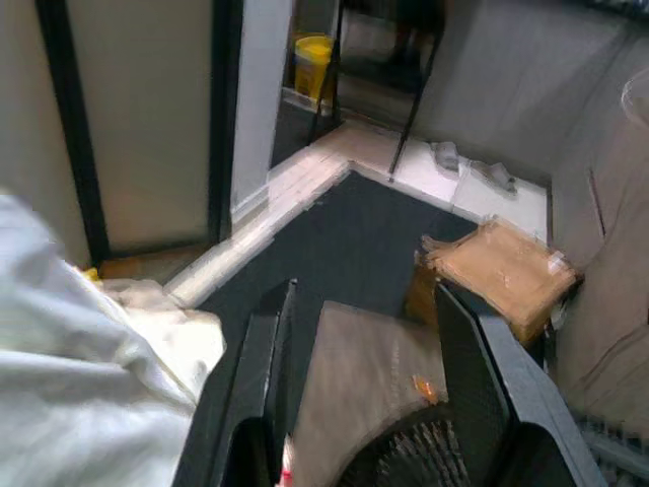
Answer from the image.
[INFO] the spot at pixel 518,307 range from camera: 89.6 centimetres
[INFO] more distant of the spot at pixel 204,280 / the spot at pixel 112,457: the spot at pixel 204,280
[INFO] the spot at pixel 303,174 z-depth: 144.5 centimetres
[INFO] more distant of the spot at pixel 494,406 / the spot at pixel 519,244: the spot at pixel 519,244
